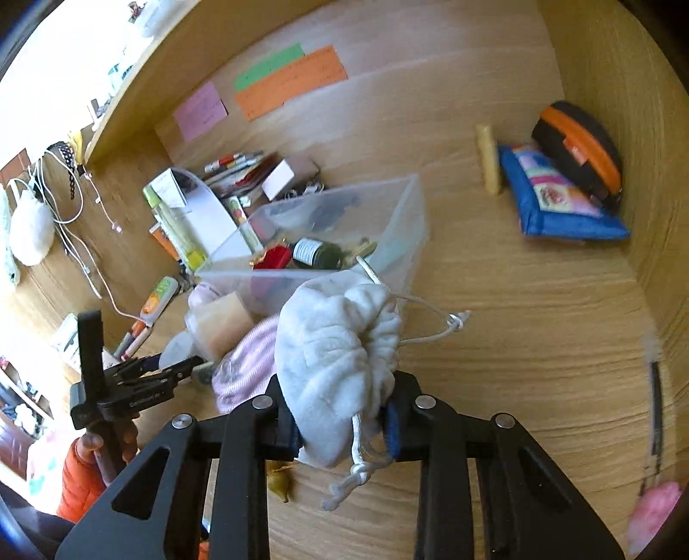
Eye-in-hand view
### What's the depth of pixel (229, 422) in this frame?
0.067 m.

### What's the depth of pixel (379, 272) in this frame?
0.196 m.

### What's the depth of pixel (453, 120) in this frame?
0.303 m.

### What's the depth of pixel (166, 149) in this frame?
0.480 m.

